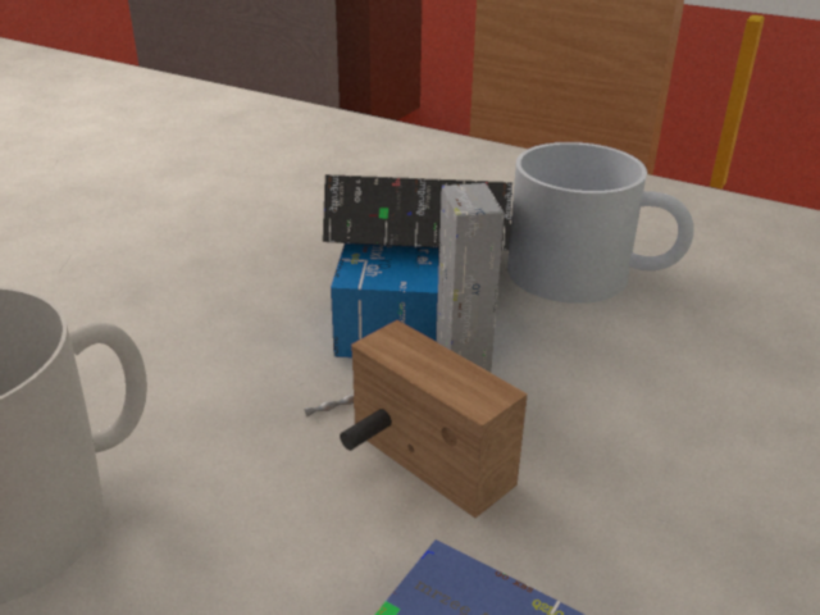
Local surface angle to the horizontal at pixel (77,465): 88 deg
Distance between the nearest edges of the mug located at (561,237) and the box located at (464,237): 0.10 m
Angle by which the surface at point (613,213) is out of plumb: 0 deg
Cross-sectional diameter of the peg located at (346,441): 0.01 m
